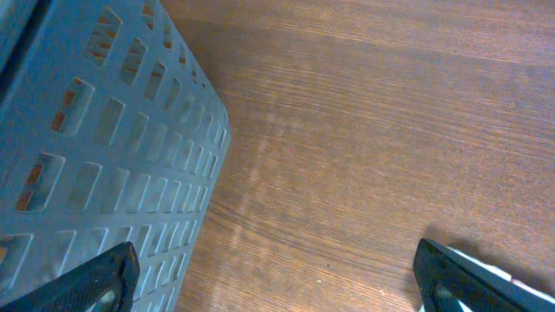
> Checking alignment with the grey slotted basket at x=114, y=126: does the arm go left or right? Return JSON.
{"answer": "left"}
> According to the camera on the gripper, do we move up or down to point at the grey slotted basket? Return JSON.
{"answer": "up"}
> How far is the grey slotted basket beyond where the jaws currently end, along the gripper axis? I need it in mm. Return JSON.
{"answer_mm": 78}
